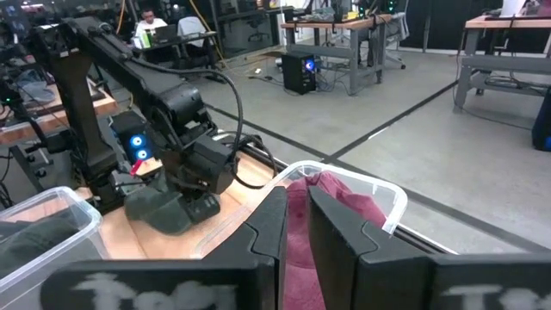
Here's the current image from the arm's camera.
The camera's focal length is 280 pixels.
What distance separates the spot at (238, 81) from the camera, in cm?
I'd say 465.5 cm.
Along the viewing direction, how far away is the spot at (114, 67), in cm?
It's about 40.7 cm away.
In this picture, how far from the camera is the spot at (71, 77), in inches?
The spot at (71, 77) sits about 18.7 in away.
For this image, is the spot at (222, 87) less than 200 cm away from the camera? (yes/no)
No.
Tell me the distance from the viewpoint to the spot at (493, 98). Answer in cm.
Approximately 291.9 cm.
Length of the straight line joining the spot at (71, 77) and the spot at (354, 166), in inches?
79.3 in or so.
